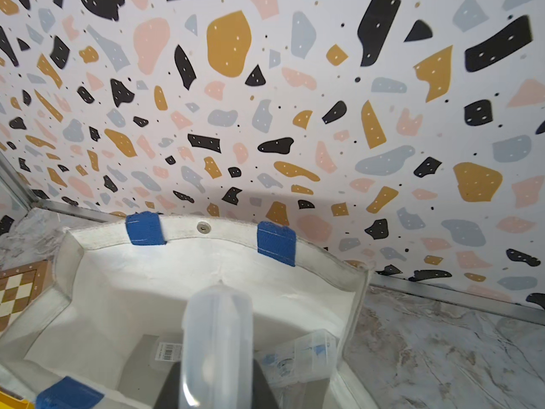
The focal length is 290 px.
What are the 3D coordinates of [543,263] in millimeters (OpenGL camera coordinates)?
(343, -74, -451)

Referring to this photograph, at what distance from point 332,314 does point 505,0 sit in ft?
0.932

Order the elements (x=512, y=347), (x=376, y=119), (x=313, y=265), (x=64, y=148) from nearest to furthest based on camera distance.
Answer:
(x=313, y=265)
(x=376, y=119)
(x=512, y=347)
(x=64, y=148)

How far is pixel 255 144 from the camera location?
0.411 m

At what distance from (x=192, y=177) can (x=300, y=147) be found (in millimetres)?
193

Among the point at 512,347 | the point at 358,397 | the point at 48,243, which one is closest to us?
the point at 358,397

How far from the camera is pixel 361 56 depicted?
1.044 ft

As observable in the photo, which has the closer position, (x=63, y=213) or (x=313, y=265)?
(x=313, y=265)

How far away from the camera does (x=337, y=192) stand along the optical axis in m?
0.442

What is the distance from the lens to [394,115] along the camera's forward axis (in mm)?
353

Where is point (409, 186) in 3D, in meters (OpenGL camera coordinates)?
(0.170, 0.021, -0.413)

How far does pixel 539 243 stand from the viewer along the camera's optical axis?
0.432 metres

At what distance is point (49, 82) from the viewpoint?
1.295 feet

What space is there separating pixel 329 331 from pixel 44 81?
52.8cm

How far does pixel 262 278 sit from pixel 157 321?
19.4 cm

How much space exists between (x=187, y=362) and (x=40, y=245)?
65.5cm

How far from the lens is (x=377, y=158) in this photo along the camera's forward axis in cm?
39.3

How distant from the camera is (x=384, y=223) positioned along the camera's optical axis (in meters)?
0.464

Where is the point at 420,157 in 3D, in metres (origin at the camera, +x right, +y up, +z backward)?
(0.168, 0.051, -0.382)

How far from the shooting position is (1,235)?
0.578m

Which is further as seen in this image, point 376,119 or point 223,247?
point 376,119

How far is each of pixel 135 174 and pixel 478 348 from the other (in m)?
0.582

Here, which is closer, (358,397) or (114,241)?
(358,397)
